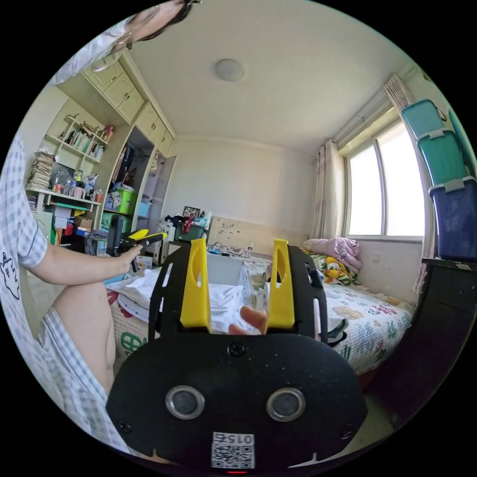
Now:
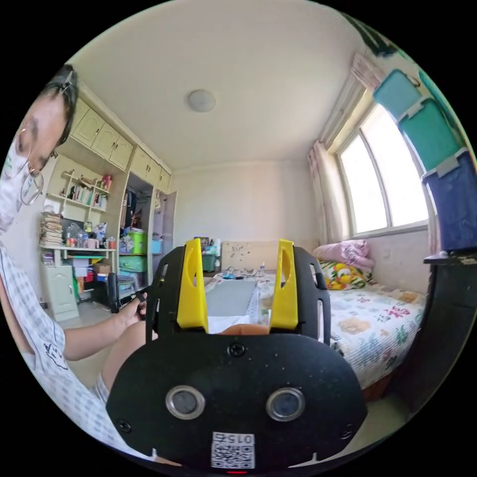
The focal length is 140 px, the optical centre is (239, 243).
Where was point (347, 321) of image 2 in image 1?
[340, 308]
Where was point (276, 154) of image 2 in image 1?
[286, 143]
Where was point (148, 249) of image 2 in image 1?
[135, 211]
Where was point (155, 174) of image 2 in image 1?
[158, 134]
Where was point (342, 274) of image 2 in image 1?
[331, 267]
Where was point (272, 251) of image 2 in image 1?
[262, 235]
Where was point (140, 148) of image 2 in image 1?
[150, 104]
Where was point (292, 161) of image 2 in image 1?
[299, 154]
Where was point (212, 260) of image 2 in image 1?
[200, 232]
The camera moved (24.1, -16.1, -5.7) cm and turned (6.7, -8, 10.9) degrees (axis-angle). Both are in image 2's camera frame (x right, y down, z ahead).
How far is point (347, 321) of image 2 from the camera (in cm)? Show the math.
Same point in image 1: (340, 308)
Lens distortion: too large to triangulate
Depth by eye ~ 81.2 cm
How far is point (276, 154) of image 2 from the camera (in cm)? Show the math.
Same point in image 1: (286, 143)
Lens distortion: too large to triangulate
Depth by eye ~ 388.4 cm
